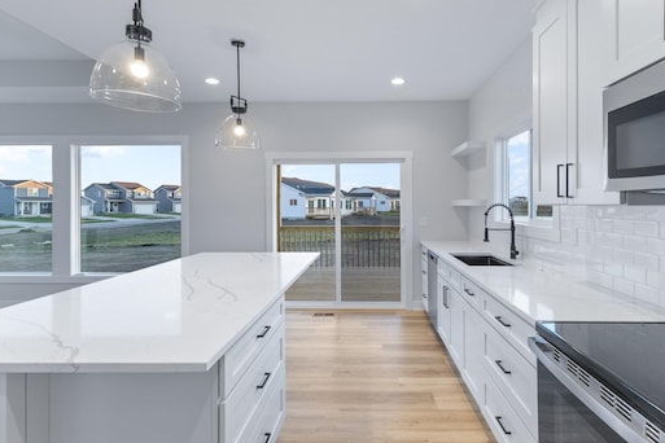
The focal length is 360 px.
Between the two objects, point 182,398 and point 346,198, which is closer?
point 182,398

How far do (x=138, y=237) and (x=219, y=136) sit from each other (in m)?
2.97

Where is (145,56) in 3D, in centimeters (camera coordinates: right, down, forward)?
(-83, -75, 167)

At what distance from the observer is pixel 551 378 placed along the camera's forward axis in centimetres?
121

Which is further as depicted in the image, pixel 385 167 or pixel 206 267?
pixel 385 167

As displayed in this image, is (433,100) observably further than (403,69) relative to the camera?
Yes

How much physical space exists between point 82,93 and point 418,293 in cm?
472

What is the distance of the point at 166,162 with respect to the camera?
4.92 m

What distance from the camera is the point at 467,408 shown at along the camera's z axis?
94.9 inches

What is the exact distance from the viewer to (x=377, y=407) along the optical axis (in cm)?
247

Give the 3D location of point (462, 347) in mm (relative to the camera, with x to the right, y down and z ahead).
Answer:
(957, 919, 2625)

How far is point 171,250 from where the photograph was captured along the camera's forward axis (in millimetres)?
5051

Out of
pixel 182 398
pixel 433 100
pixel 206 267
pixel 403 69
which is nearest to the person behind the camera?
pixel 182 398

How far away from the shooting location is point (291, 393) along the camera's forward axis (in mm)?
2697

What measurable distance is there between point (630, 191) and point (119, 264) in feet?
18.3

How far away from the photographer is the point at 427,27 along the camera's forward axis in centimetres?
260

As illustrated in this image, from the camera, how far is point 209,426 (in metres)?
1.21

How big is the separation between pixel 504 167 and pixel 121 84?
3.34 metres

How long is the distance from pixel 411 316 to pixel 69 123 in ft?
16.3

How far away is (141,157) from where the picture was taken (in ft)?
16.3

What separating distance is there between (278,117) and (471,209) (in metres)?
2.72

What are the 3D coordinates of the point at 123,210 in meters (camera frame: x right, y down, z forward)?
(-2.79, -0.16, 5.11)

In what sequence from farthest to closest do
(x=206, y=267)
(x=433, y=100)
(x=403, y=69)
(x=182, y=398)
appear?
1. (x=433, y=100)
2. (x=403, y=69)
3. (x=206, y=267)
4. (x=182, y=398)
